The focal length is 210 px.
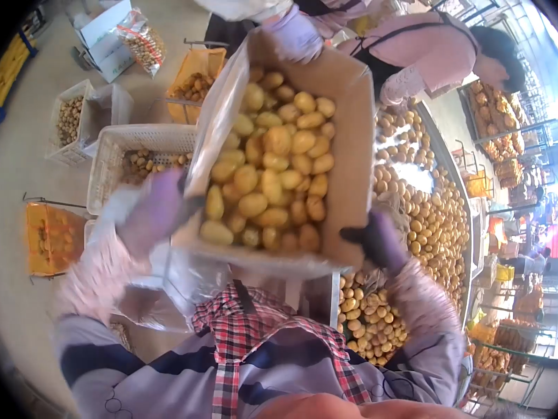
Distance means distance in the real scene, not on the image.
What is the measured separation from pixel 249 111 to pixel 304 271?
323 mm

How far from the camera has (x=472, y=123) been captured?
78.98 inches

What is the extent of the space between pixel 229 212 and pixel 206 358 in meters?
0.27

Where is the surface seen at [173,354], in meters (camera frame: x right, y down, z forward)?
(-0.138, 0.183, 0.202)

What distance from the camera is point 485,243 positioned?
1784 mm

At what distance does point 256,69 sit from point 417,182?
0.80 m

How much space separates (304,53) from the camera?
11.65 inches

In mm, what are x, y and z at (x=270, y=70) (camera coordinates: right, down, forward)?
(-23, -306, 400)

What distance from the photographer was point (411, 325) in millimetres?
282

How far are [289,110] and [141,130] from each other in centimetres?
63.9

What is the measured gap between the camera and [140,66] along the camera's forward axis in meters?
1.06

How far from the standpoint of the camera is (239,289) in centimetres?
61.5

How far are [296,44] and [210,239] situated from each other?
0.38m

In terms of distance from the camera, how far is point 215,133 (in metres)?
0.26

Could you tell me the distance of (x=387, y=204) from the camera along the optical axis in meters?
0.58

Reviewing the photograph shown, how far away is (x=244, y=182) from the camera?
0.37 meters

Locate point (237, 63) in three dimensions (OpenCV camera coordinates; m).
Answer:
(-0.068, -0.227, 0.274)
